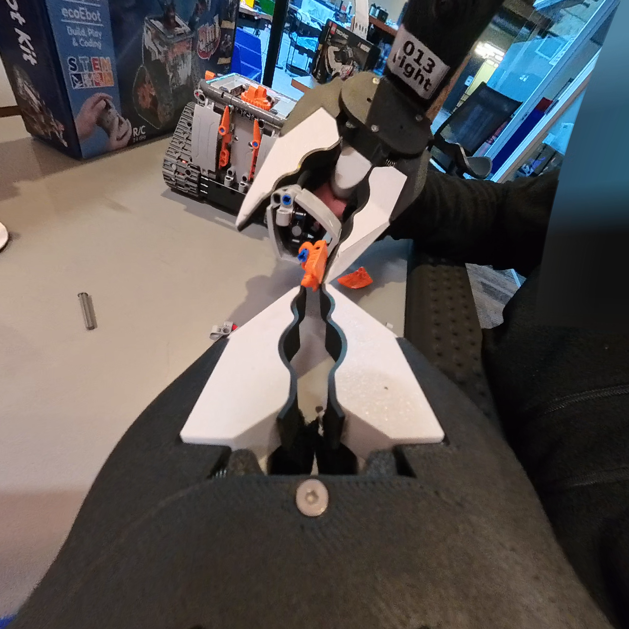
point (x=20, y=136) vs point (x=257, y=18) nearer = point (x=20, y=136)
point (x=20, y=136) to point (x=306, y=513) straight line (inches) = 17.7
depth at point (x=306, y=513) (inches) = 1.9
